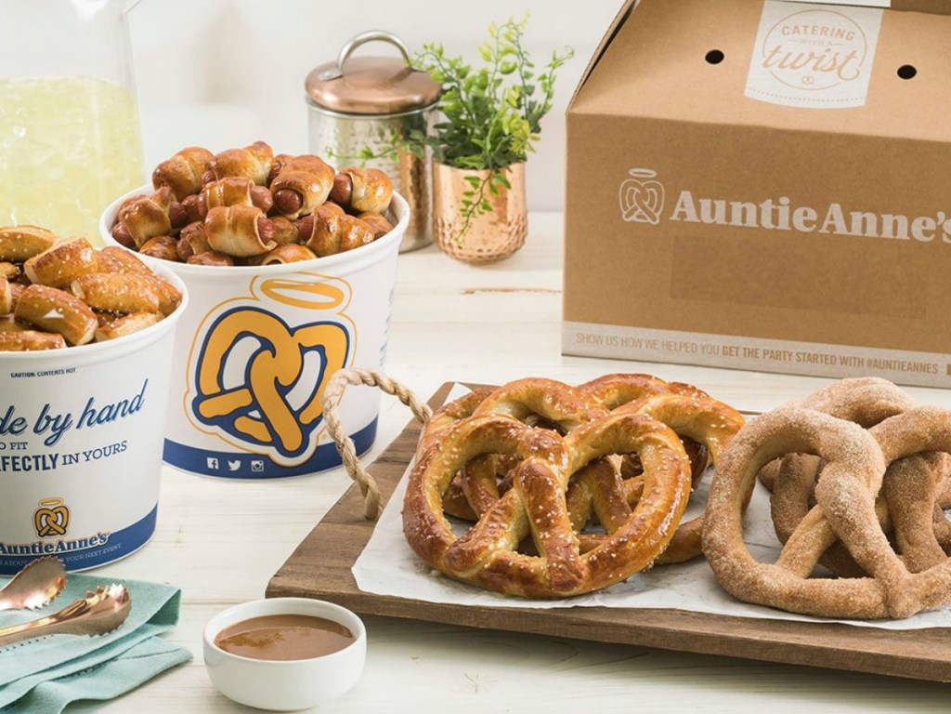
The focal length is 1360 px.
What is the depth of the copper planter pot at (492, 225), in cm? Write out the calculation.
Opposite edges: (479, 171), (479, 264)
Real size ~ 12.3 cm
Size in pixels = 264 - 171 = 93 px
Distance from the camera = focal length * real size / size in pixels = 1360 * 12.3 / 93 = 179.9 cm
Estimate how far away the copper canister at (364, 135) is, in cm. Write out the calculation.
Opposite edges: (401, 40), (401, 252)
Real size ~ 27.8 cm
Size in pixels = 252 - 40 = 212 px
Distance from the camera = focal length * real size / size in pixels = 1360 * 27.8 / 212 = 178.3 cm
